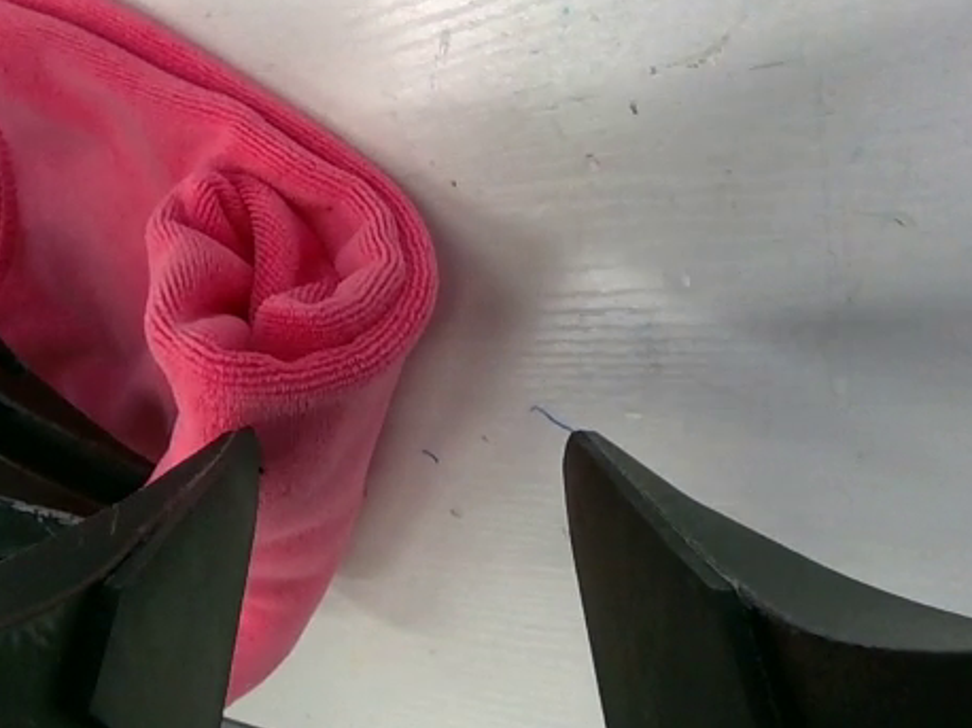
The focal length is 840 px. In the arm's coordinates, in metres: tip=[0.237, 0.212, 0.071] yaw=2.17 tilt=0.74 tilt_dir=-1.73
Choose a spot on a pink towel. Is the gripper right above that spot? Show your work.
Pink towel: pixel (204, 266)
Going straight down, the gripper lands at: (558, 345)
Offset right in the image ≈ -0.070 m
Offset up in the image ≈ 0.019 m
Image right, in the arm's axes = (cos(yaw), sin(yaw)) = (cos(2.17), sin(2.17)) = (-0.564, 0.826)
Image up, in the arm's axes = (-sin(yaw), cos(yaw)) = (-0.826, -0.564)
Move = offset right × image right + offset up × image up = -0.070 × (-0.564, 0.826) + 0.019 × (-0.826, -0.564) = (0.024, -0.069) m
New position = tip + move = (0.237, 0.212) + (0.024, -0.069) = (0.261, 0.143) m
Length of the move = √(0.024² + (-0.069)²) = 0.073 m
Lined up (within 0.02 m)? 0.073 ≥ 0.02, so no
